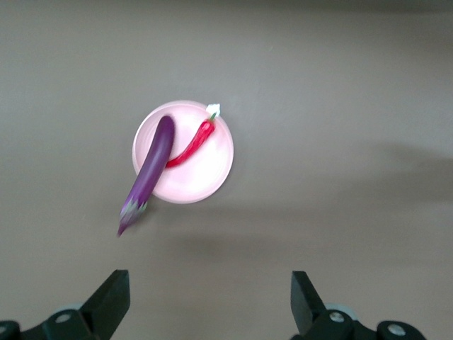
Looking through the camera, how would the purple eggplant at [158, 156] have to move, left/right, up/down and forward/back, to end up at the red chili at [207, 127]? In m, please.
right by 0.090 / up by 0.056 / forward by 0.021

is the red chili down or up from the pink plate at [191, 182] in the photo? one word answer
up

Is the purple eggplant over 0.016 metres across? (yes/no)
yes

